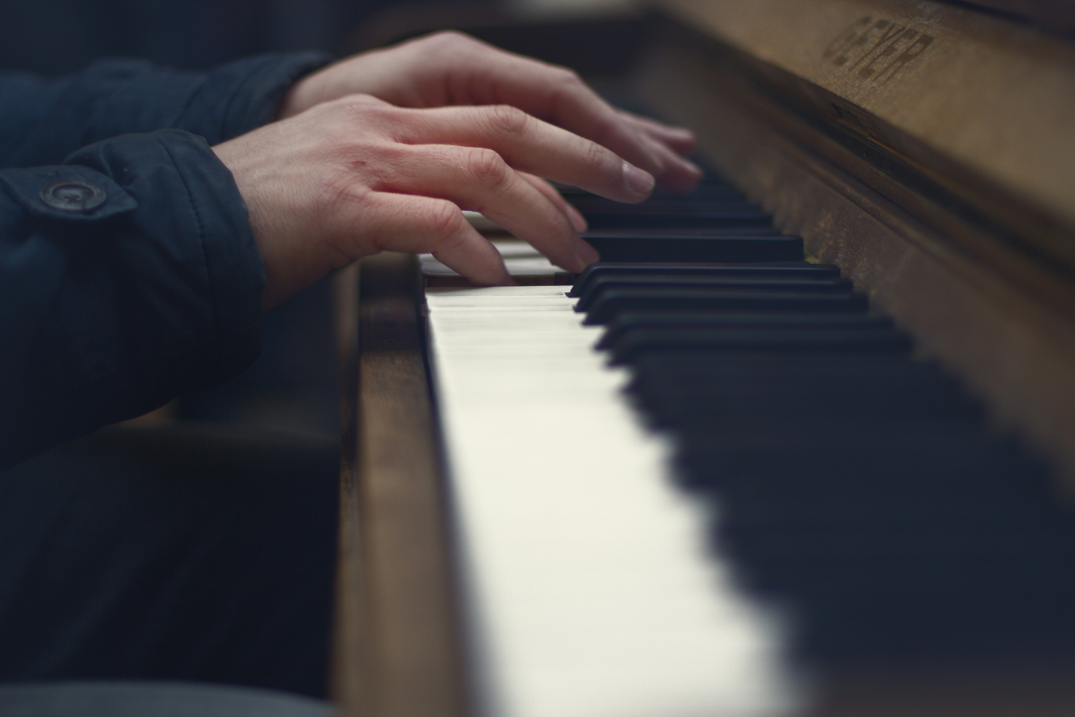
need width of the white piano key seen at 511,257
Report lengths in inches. Approx. 1.0 in
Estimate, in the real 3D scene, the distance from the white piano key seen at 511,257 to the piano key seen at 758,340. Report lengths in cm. Approx. 12.7 cm
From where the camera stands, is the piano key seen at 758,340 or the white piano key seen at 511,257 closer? The piano key
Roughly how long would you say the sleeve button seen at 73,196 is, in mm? Approx. 21 mm
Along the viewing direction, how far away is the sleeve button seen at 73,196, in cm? Approx. 35.0 cm
